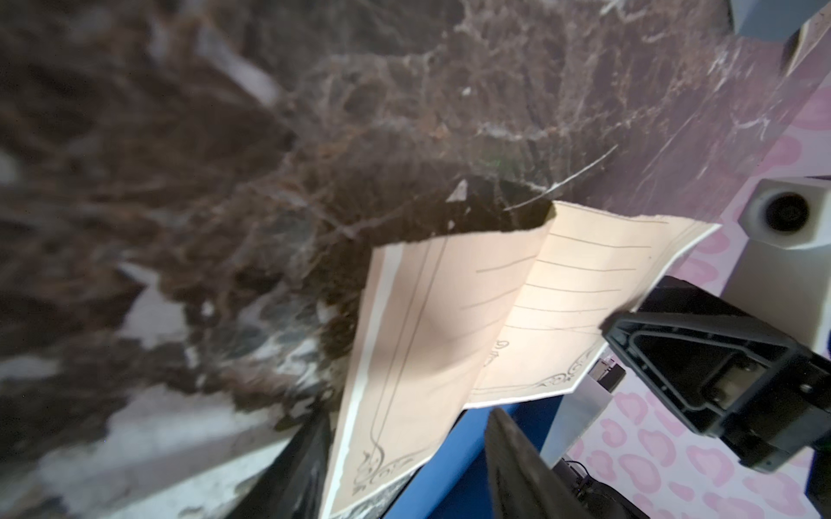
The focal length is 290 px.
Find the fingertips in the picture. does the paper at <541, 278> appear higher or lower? In the picture, the paper at <541, 278> appears higher than the fingertips.
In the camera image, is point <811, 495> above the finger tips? No.
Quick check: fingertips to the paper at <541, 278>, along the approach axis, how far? The paper at <541, 278> is 4.7 centimetres ahead.
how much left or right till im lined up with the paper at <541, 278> About 5.9 centimetres right, I think.
